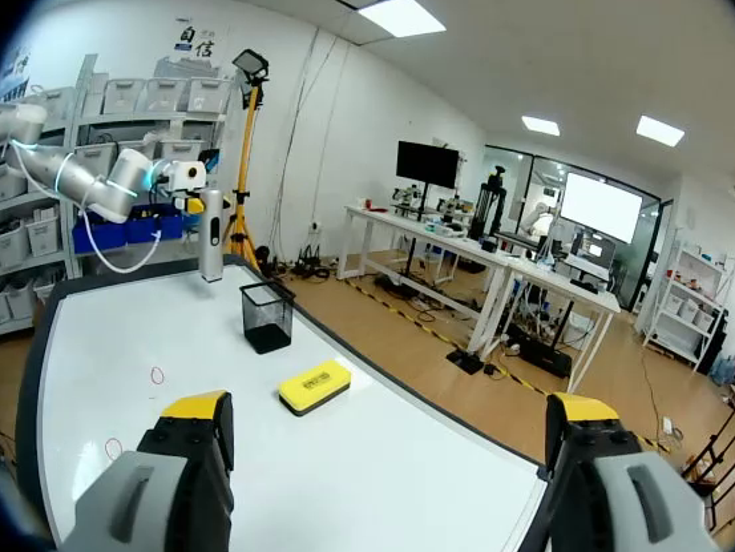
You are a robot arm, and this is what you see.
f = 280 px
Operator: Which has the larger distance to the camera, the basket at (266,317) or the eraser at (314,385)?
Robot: basket
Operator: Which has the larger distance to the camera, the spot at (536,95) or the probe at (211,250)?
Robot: spot at (536,95)
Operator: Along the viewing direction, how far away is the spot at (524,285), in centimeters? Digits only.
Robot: 209.6
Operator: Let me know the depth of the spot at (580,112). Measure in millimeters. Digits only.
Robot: 2386
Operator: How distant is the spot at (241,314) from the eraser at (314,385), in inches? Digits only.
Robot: 10.6
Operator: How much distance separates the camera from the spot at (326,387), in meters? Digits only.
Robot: 0.369
